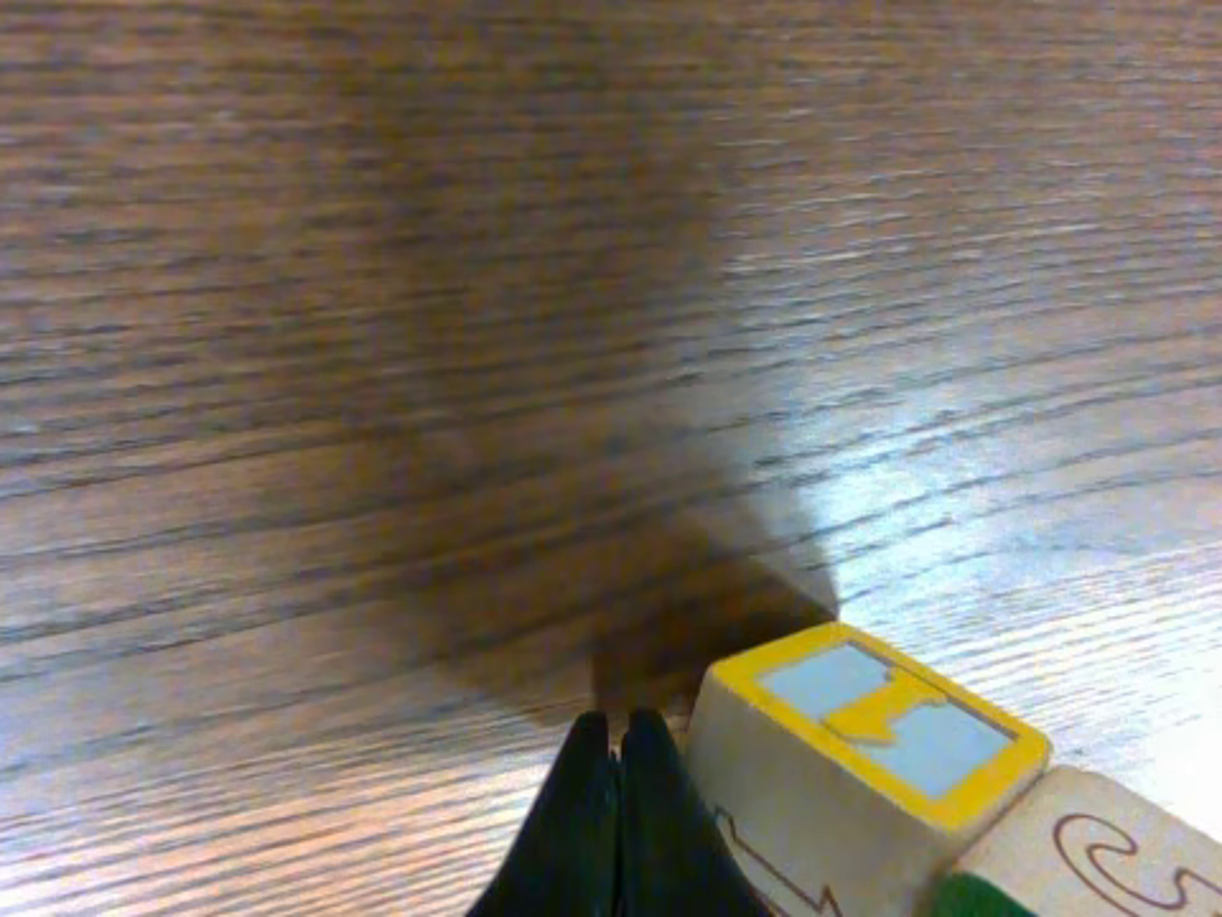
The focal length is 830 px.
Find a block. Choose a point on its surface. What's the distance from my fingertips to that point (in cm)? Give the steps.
Where the fingertips would meet: at (618, 753), depth ≈ 9.5 cm
Block: at (861, 765), depth ≈ 8.1 cm
Ahead = object depth − fingertip depth = 8.1 − 9.5 = -1.4 cm
Right of the fingertips ≈ 2.4 cm
Down from the fingertips ≈ -0.4 cm
Distance = √(ahead² + right² + down²) = √((-1.4)² + 2.4² + (-0.4)²) = 2.8 cm
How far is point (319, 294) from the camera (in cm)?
7.4
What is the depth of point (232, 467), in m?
0.08
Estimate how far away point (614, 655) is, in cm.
10.0
